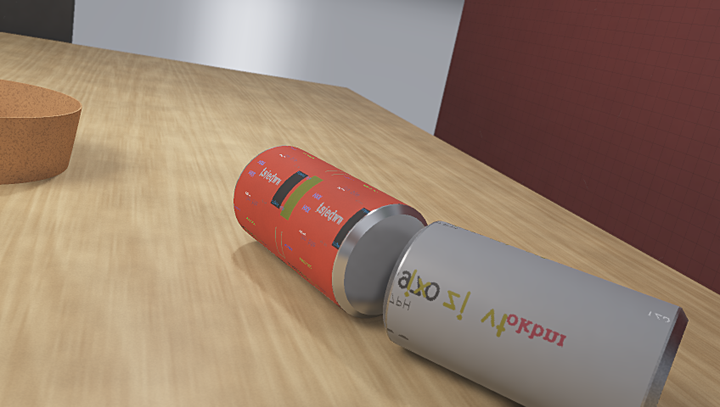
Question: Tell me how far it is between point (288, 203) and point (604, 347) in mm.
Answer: 183 millimetres.

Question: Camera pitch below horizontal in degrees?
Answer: 16°.

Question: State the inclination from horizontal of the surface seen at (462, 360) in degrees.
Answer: 63°.

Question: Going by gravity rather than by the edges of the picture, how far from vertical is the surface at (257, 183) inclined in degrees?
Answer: 26°.

